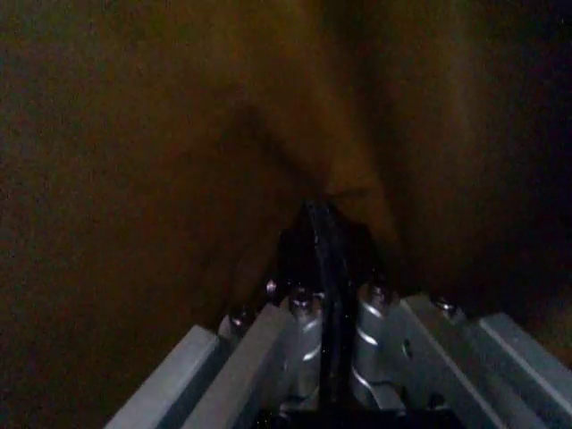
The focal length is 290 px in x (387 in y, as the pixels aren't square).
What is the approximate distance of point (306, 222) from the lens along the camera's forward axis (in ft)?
0.41
